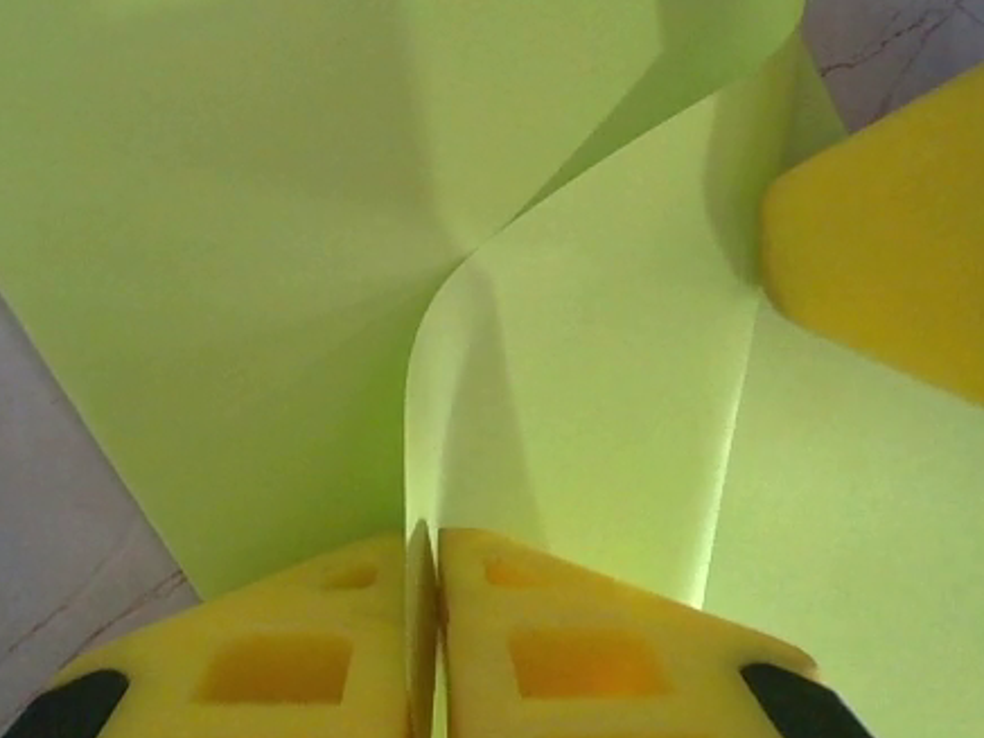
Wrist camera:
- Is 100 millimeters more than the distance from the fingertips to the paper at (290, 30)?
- Yes.
